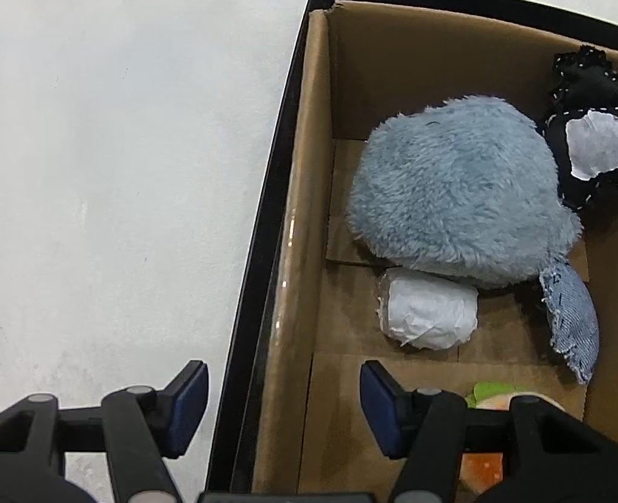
Q1. From the camera's point of view, which is nearer: the spot at pixel (243, 361) or the white paper-wrapped roll at pixel (428, 307)?
A1. white paper-wrapped roll at pixel (428, 307)

Q2. Would you say the big fluffy grey-blue plush at pixel (456, 197) or the spot at pixel (593, 444) is farther from the camera?
A2. big fluffy grey-blue plush at pixel (456, 197)

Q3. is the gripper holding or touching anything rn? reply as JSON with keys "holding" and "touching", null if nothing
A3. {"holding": null, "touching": null}

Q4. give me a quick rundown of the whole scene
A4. An open cardboard box sits on the right, next to a plain white surface on the left. Inside are a fluffy grey-blue plush with a denim-like piece at its side, a white wrapped roll, a black stitched item with a white patch, and something orange and green partly hidden by the gripper. The dark gripper's two open fingers come in from the bottom of the frame.

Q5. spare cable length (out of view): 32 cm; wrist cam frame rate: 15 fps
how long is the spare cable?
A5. The spare cable is 32 cm long.

Q6. What depth would a depth sensor at the camera report for the cardboard box at pixel (304, 222) (cm)?
A6. 13.0

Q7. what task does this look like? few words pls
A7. Probably picking items from or placing them into a box

